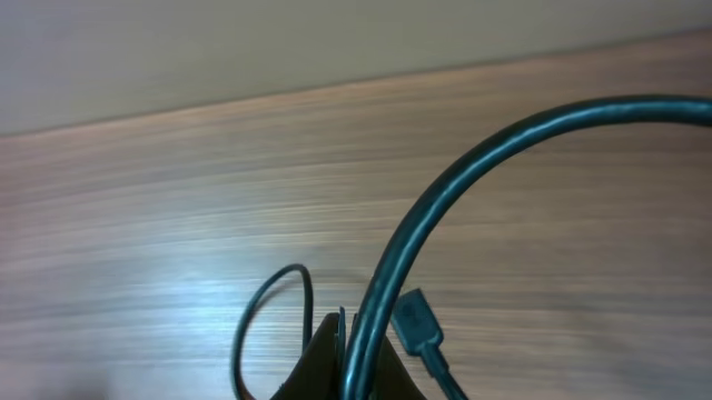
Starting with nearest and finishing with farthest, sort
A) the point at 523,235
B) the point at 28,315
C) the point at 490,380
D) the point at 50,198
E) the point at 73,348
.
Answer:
1. the point at 490,380
2. the point at 523,235
3. the point at 73,348
4. the point at 28,315
5. the point at 50,198

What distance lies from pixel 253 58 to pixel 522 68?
265 mm

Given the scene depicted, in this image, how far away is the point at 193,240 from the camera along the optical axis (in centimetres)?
35.1

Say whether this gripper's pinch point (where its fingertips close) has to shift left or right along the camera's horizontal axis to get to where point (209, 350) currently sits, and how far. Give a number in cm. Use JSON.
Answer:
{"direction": "left", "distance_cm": 12.1}

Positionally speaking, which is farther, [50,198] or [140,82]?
[50,198]

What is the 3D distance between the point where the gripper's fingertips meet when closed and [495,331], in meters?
0.205

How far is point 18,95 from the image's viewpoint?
0.420 metres

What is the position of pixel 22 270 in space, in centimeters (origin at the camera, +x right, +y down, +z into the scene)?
(-35.8, 7.8, 38.8)

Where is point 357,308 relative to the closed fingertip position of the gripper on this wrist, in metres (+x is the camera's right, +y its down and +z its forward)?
(0.004, 0.053, 0.194)

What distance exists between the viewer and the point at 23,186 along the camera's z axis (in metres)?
0.442

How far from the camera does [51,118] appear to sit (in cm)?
45.9

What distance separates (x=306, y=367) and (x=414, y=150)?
288 millimetres

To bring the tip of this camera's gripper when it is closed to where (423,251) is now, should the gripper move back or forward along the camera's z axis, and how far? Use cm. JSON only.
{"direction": "forward", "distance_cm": 20.0}

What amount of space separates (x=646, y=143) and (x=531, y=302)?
164 mm

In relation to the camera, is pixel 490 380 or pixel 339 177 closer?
pixel 490 380

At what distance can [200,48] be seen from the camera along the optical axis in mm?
352

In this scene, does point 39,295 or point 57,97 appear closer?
point 39,295

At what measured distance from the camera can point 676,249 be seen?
10.02 inches

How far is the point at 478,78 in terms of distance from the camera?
351mm

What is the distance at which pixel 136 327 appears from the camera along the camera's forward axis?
328mm

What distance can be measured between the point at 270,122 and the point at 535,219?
274 millimetres

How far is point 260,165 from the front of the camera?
36.9 centimetres

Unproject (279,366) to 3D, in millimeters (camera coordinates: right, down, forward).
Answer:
(-58, 133, 285)

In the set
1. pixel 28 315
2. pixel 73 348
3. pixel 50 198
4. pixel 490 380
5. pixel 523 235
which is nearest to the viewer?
pixel 490 380

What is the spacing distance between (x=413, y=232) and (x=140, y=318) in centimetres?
34.9

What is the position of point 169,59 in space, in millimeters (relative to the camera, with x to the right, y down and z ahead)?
(-187, -143, 365)

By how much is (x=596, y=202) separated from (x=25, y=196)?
1.999 ft
